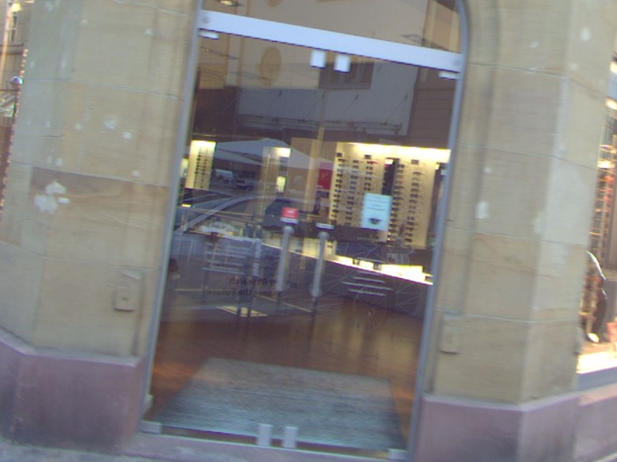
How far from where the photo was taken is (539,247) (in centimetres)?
365

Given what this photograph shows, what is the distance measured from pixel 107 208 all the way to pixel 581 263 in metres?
2.65

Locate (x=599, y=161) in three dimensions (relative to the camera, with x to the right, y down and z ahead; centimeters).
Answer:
(178, -41, 401)

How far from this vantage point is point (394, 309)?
31.6 ft

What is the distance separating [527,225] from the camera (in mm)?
3657

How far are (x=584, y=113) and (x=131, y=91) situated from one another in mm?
2475

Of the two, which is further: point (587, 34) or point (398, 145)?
point (398, 145)

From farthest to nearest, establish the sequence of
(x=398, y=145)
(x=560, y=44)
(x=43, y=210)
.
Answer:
(x=398, y=145) → (x=43, y=210) → (x=560, y=44)

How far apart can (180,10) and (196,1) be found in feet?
0.45

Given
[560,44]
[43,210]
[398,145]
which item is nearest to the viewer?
[560,44]

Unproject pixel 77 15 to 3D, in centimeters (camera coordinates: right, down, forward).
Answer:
(-117, -108, 379)

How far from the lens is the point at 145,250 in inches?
150

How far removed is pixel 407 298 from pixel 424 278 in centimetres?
35

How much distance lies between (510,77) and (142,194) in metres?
2.02

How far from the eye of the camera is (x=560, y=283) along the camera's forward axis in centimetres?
381

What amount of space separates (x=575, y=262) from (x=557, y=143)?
738mm

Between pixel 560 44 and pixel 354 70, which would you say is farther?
pixel 354 70

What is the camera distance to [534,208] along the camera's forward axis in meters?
3.65

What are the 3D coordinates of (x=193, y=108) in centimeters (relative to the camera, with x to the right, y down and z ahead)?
(-61, -65, 394)

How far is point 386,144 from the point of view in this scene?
9.93 metres

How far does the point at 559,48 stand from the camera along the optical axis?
360cm

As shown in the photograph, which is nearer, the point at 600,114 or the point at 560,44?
the point at 560,44

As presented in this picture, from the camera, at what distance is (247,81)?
46.3ft
